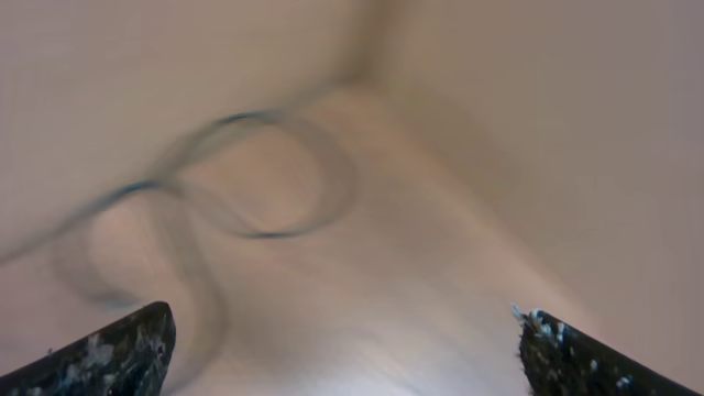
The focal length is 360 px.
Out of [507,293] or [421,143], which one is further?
[421,143]

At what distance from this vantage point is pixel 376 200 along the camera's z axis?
0.51 m

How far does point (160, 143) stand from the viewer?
1.440 ft

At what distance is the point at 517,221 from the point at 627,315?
173mm

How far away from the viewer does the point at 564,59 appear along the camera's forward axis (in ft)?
1.16

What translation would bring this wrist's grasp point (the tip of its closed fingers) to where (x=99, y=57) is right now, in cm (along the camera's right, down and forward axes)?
(-22.3, -15.8, 21.7)

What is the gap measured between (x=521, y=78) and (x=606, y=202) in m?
0.17

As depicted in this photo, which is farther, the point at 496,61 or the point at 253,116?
the point at 253,116

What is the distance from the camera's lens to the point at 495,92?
427 millimetres

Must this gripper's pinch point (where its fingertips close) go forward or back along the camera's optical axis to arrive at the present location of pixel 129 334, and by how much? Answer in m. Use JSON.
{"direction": "back", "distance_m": 0.019}

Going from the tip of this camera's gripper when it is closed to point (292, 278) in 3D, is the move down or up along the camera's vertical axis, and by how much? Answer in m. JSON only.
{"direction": "down", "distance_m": 0.063}

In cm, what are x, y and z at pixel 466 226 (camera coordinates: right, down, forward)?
(16.3, 3.9, 51.5)

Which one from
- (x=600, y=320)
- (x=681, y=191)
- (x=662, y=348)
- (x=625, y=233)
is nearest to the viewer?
(x=681, y=191)

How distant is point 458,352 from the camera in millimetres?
428

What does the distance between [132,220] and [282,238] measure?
0.18m

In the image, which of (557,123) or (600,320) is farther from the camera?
(600,320)

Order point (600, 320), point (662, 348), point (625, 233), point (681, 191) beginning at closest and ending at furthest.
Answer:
point (681, 191) < point (625, 233) < point (662, 348) < point (600, 320)

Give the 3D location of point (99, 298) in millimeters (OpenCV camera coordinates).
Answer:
(-273, 108, 381)

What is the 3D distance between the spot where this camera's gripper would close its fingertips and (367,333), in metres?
0.35

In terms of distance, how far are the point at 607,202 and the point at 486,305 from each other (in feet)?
0.61

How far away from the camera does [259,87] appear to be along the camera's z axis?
49.0 cm

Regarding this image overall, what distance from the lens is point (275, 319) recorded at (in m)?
0.41

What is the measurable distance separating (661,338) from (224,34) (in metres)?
0.62

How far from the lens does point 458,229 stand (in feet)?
1.67

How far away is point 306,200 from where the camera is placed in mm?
484

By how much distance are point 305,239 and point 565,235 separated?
0.34 metres

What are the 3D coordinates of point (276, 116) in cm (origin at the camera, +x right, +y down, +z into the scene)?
(-11.6, -12.5, 53.9)
